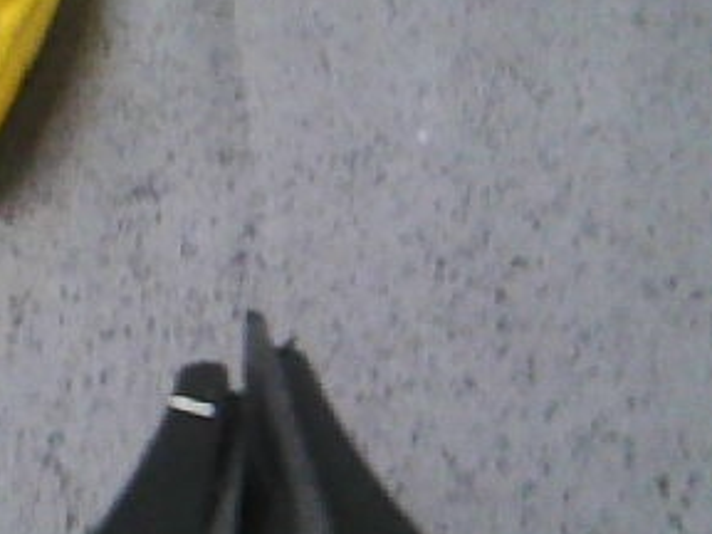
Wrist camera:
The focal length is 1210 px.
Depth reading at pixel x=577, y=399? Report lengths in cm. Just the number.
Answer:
21.9
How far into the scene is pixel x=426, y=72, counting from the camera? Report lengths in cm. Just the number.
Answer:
31.5
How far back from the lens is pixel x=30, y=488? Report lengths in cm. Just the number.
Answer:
20.8
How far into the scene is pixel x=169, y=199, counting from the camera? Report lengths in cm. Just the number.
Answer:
27.5
